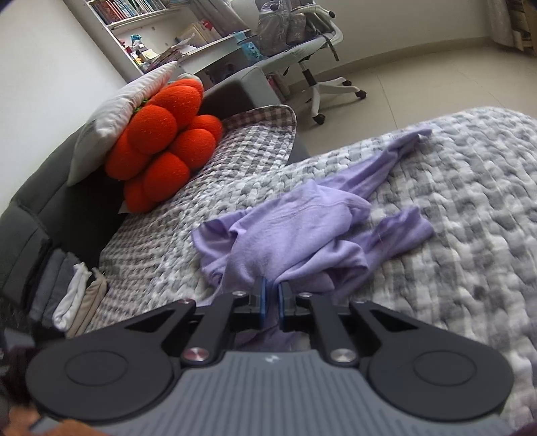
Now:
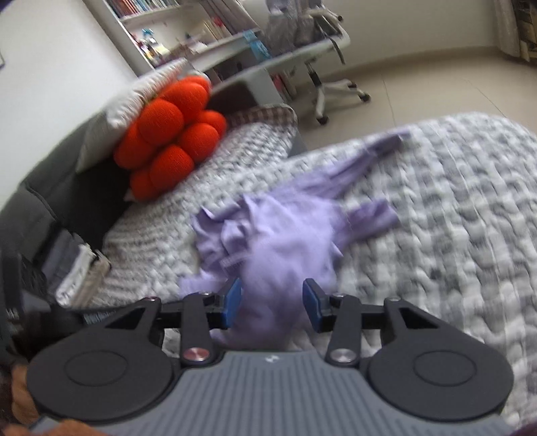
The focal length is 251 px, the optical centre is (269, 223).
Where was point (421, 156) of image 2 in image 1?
[445, 156]
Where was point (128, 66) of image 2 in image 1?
[117, 73]
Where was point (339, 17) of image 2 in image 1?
[331, 14]
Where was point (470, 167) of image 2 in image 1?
[499, 168]
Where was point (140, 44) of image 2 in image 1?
[128, 49]
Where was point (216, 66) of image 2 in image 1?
[207, 69]
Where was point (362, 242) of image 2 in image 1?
[395, 259]
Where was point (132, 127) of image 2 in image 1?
[122, 136]
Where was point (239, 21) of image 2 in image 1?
[229, 22]
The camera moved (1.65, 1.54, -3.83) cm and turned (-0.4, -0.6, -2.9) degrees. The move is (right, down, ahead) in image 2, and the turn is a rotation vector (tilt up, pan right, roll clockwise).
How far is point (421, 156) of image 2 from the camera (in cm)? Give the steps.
In image 1: (445, 156)
Lens distortion: too large to triangulate
Depth by eye ~ 25.2 cm
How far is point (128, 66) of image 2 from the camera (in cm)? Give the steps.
In image 1: (117, 73)
Lens distortion: too large to triangulate
Depth by eye ~ 110.5 cm
